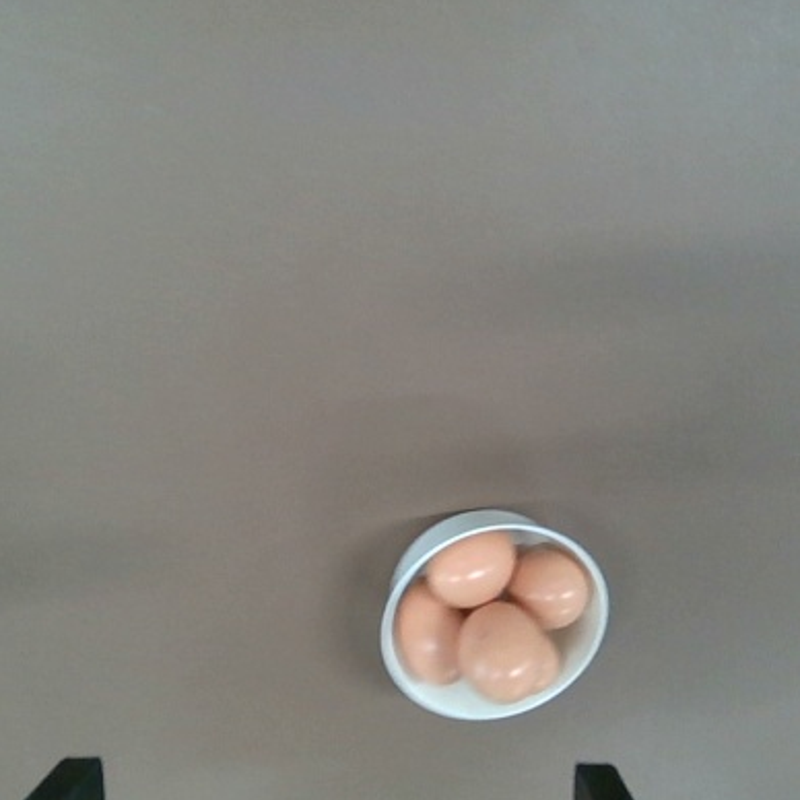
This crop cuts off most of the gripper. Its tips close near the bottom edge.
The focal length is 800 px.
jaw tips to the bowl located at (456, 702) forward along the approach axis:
26.1cm
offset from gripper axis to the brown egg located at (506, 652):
Right: 6.7cm, then down: 4.9cm
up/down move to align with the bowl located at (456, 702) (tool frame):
Down: 8.6cm
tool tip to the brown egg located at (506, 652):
24.6cm
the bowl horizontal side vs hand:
Right
